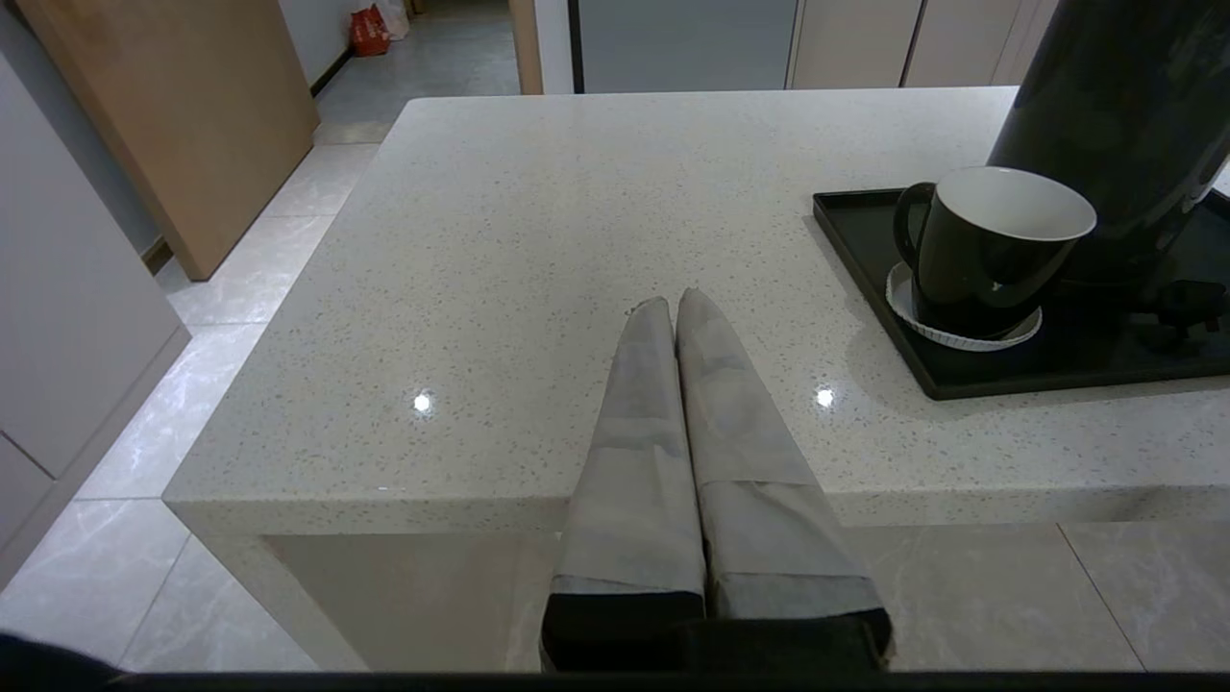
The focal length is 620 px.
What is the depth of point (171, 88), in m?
1.584
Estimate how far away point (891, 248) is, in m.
0.507
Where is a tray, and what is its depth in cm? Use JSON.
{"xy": [1099, 347], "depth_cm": 41.8}
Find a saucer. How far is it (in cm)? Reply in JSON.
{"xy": [898, 296], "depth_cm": 44.4}
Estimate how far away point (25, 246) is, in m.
1.094
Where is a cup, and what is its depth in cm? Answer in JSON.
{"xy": [1005, 224], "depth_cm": 38.3}
